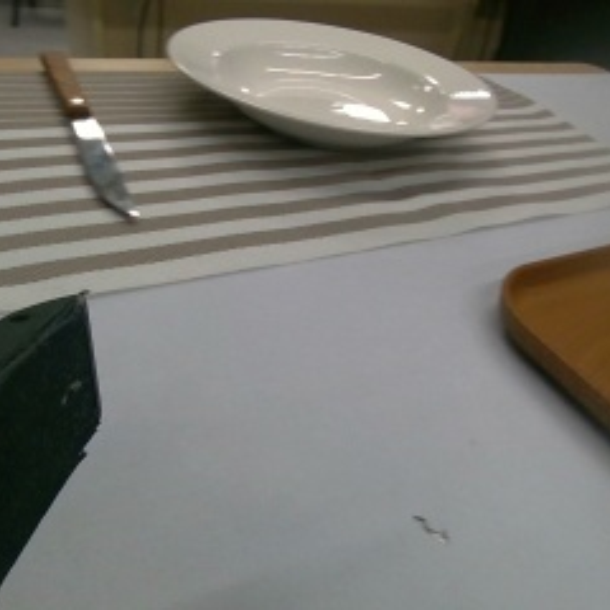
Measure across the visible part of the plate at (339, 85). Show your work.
Real size ~ 19.1 cm
Edges: (171, 60), (492, 113)
Size in the image = sqrt((492 - 171)**2 + (113 - 60)**2) = 325 px
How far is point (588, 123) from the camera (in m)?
0.472
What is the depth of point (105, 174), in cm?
26.8
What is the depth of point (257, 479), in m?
0.156
